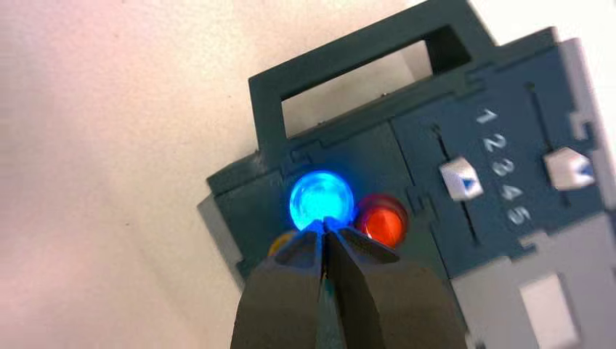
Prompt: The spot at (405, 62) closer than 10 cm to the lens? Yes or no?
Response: No.

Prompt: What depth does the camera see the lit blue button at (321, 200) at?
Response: 15.5 cm.

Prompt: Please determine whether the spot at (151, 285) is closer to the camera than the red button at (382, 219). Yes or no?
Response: No.

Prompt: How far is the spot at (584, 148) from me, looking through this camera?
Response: 17.0 cm.

